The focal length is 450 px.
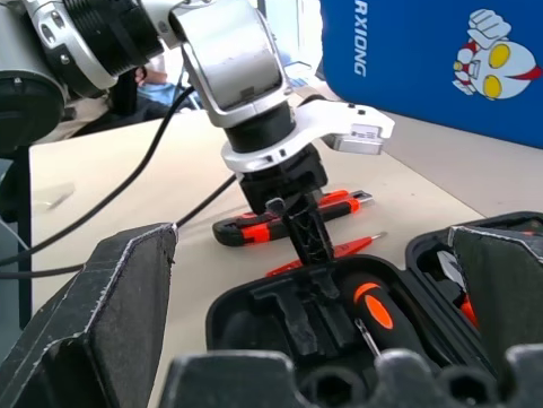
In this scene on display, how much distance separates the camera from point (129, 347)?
0.07 m

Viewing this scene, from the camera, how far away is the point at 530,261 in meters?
0.07

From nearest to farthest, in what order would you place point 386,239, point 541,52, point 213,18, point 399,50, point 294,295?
1. point 213,18
2. point 294,295
3. point 386,239
4. point 541,52
5. point 399,50

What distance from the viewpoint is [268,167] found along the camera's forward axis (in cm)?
29.4

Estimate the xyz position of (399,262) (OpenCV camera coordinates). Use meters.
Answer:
(0.104, 0.048, 0.361)

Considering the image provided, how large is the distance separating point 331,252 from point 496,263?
25.6 cm

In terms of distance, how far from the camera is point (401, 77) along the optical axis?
57.7 centimetres

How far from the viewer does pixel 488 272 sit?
0.09 meters

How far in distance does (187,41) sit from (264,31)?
0.139 ft

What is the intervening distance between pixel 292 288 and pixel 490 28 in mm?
376

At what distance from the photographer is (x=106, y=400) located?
62 millimetres

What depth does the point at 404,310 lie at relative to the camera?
291 mm

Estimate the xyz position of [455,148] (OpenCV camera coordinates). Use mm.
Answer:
(214, -64, 517)

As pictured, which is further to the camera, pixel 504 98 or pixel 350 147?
pixel 504 98

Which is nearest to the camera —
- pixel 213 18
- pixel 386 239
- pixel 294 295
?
pixel 213 18

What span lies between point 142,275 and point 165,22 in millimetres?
211

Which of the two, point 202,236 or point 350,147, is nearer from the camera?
point 350,147

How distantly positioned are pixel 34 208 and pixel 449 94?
491mm

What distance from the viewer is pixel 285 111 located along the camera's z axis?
284 millimetres

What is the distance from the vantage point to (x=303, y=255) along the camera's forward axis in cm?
33.6

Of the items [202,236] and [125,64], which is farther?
[202,236]

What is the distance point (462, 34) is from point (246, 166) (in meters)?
0.36

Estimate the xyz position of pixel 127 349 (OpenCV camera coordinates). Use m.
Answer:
(-0.022, 0.022, 0.068)
